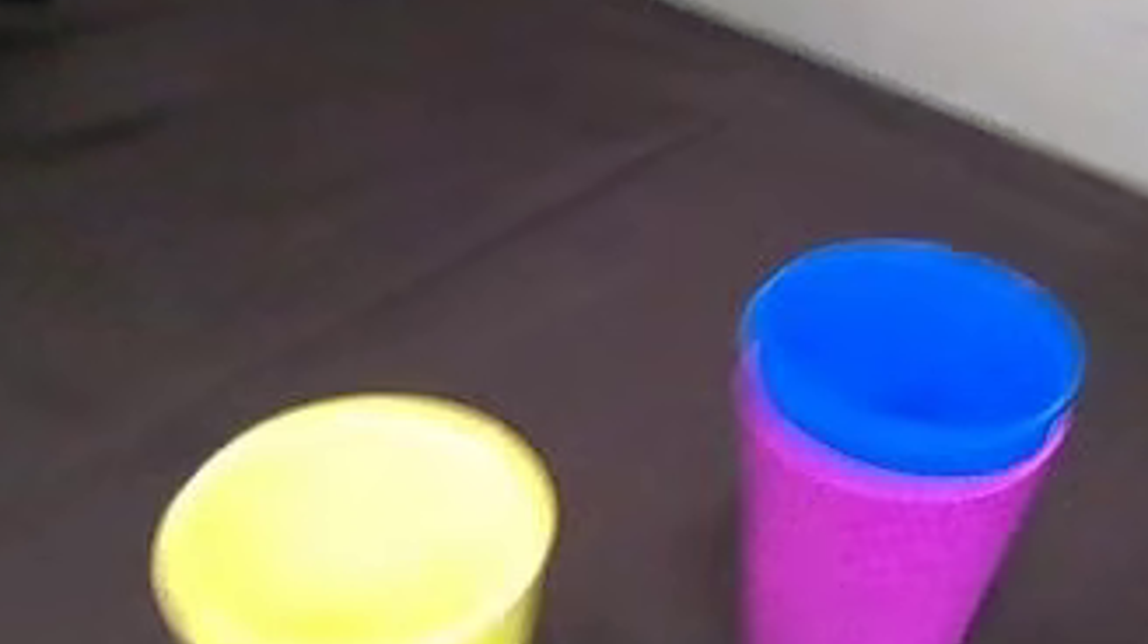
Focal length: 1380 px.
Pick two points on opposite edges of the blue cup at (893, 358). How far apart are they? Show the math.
Physical span ≈ 6.2 cm
Edge pixels: (754, 358), (1083, 358)
Apparent span = 1083 - 754 = 329 px
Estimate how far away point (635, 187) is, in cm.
49.3
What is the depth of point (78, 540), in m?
0.338
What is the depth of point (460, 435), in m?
0.255
